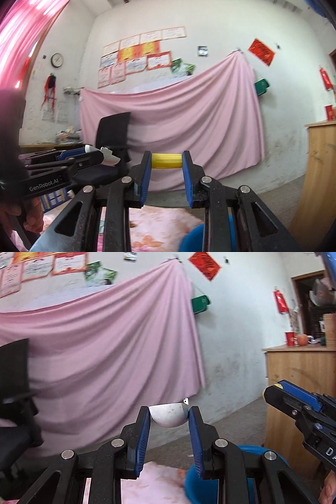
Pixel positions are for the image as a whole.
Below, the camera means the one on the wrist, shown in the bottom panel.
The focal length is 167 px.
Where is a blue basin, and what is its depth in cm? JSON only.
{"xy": [199, 490], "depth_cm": 35.7}
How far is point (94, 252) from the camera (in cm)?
94.2
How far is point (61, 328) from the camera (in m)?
0.846
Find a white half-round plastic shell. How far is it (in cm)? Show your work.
Pixel: (167, 415)
Edges: (168, 403), (173, 427)
Size in the image = √((173 − 168)² + (427 − 403)²) = 25 px
Physical size ≈ 1.8 cm
Distance = focal length × physical size / size in the image = 167 × 1.8 / 25 = 12.0 cm
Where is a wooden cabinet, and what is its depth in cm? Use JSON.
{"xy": [300, 381], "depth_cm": 57.4}
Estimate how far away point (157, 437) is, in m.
1.235
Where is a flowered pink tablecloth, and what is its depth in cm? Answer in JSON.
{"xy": [156, 498], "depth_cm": 25.8}
